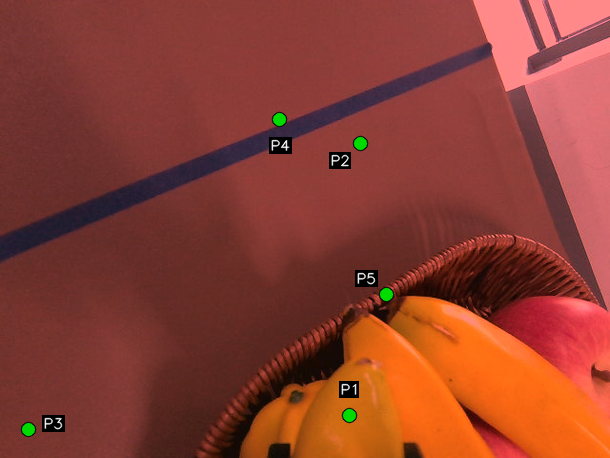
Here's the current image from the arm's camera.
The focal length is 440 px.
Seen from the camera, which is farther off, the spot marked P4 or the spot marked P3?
spot marked P4
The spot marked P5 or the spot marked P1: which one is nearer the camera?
spot marked P1
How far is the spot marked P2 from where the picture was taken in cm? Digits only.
27.0
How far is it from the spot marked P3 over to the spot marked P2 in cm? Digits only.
22.2
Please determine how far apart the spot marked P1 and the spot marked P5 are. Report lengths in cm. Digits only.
9.2
